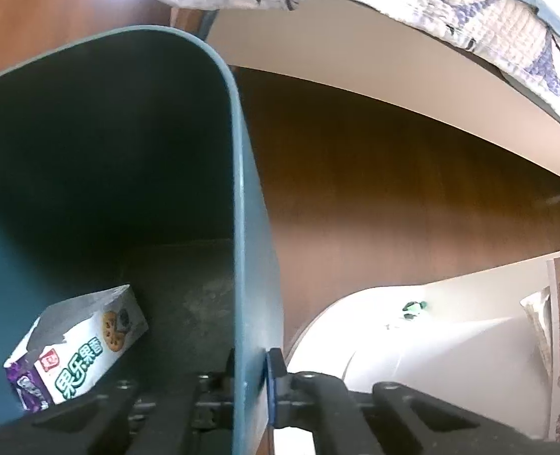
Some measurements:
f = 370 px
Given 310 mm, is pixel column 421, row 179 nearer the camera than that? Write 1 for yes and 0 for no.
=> 0
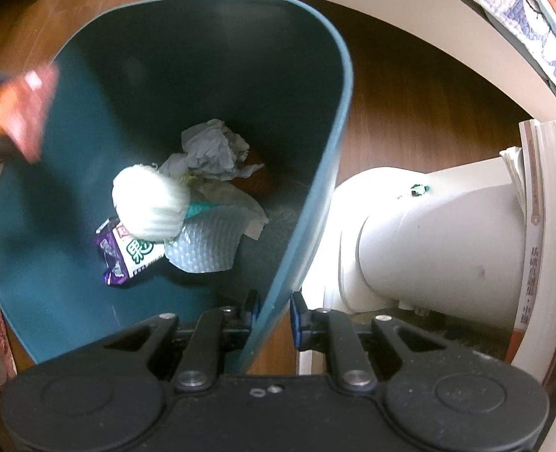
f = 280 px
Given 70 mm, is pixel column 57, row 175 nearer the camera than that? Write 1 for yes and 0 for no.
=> 0
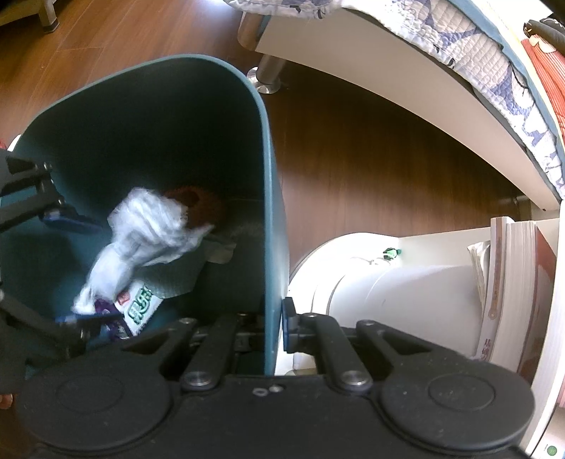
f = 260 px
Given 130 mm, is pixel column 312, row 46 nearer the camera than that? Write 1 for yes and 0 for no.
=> 0
